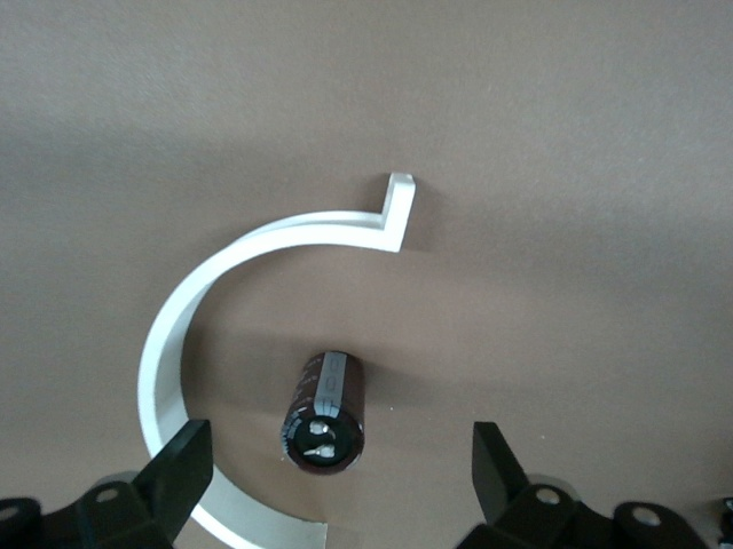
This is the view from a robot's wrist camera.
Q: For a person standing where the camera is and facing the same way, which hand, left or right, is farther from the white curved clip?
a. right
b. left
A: a
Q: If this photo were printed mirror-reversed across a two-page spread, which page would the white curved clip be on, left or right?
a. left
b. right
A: b
